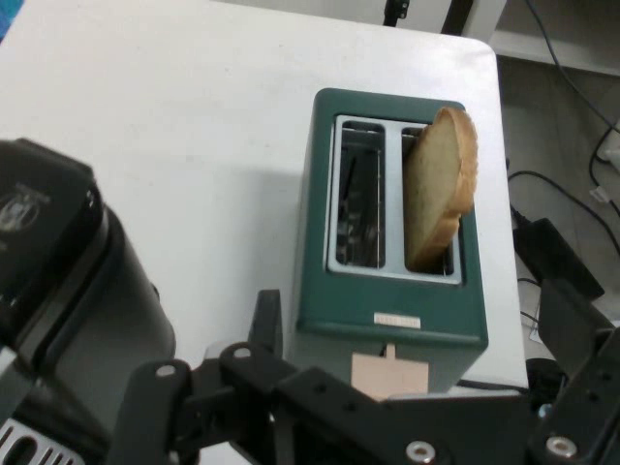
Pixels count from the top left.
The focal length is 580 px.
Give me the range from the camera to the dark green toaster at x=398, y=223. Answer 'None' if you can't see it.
41.6 cm
